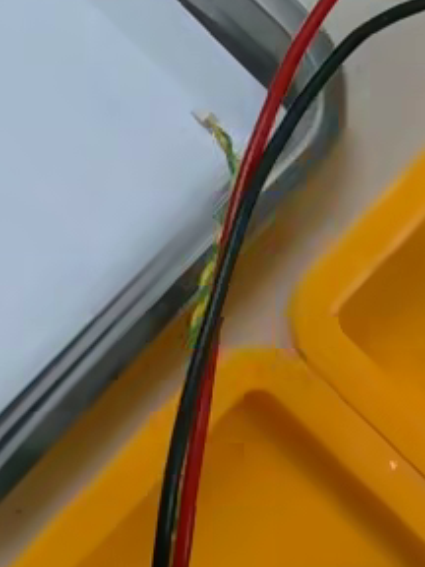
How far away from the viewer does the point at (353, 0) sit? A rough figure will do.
Close to 33 cm.
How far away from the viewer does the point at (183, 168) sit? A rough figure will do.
Close to 32 cm.
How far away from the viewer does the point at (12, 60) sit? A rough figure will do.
Close to 32 cm.
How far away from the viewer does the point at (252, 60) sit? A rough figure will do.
Close to 32 cm.
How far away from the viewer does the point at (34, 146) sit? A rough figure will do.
Close to 32 cm.
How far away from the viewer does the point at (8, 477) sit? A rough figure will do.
Close to 29 cm.
